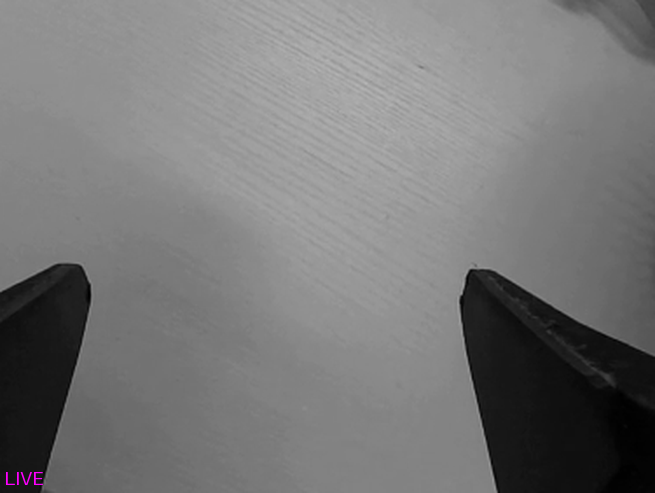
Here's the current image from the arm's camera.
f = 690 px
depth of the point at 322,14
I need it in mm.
364 millimetres

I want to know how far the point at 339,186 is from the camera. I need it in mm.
371 millimetres

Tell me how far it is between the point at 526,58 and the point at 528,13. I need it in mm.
26 millimetres

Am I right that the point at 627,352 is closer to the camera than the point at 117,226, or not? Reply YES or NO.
YES

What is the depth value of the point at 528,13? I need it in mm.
387 millimetres

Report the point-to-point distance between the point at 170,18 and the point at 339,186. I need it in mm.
126 millimetres

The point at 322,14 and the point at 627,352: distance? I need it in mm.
303 millimetres

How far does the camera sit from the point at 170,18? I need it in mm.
349 millimetres

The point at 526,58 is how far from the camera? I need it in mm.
388 millimetres

